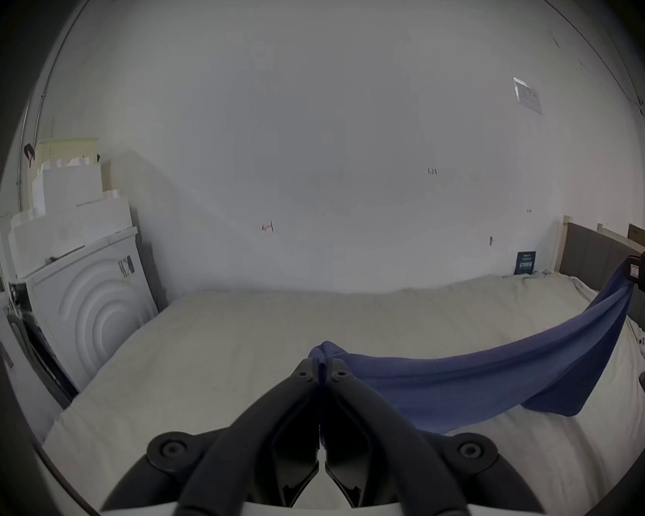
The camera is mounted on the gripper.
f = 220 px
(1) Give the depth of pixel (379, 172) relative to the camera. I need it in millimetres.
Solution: The depth is 727mm.
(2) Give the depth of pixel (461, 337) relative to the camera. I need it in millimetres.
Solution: The depth is 488mm.
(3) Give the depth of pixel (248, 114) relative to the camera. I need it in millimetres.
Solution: The depth is 660mm.
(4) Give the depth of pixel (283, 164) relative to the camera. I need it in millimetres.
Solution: The depth is 726mm.
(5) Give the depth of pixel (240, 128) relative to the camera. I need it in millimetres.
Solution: The depth is 678mm.
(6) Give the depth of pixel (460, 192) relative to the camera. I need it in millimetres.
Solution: The depth is 737mm.
